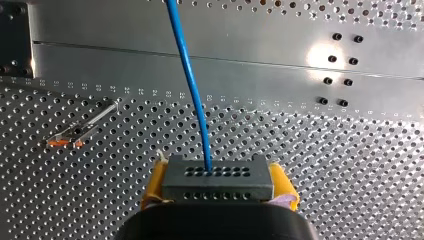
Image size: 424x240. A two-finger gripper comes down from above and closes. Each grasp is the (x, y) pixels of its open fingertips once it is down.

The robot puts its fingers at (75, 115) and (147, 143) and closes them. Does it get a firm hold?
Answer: No

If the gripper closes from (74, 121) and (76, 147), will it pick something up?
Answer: Yes

